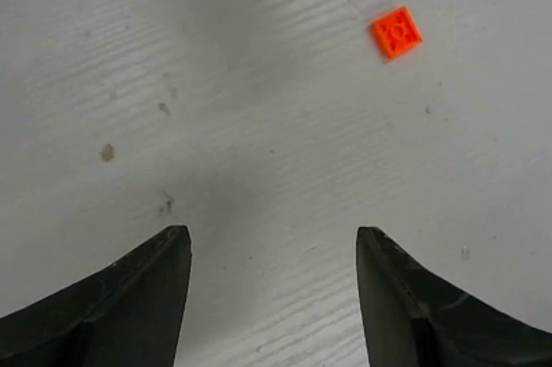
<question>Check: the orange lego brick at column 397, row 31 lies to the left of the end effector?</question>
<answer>no</answer>
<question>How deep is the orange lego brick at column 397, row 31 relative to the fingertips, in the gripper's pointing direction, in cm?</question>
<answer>10.0</answer>
